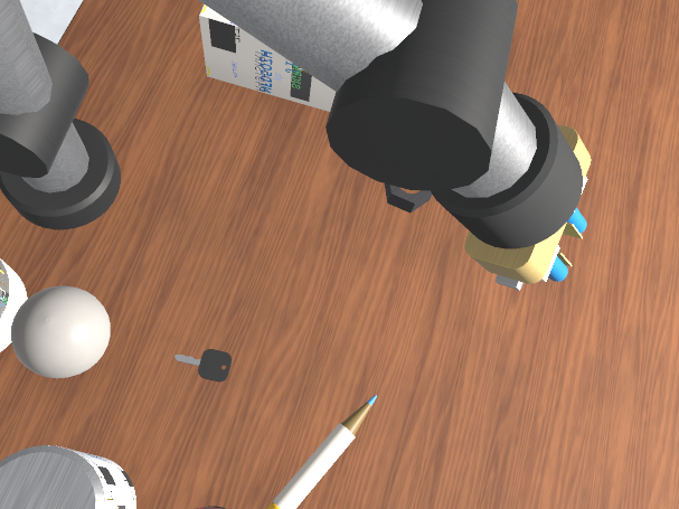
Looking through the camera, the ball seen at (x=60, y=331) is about 45 cm away.
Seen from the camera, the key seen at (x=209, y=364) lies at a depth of 52 cm.
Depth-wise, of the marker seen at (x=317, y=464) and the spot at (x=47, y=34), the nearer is the marker seen at (x=317, y=464).
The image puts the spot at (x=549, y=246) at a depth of 37 cm.
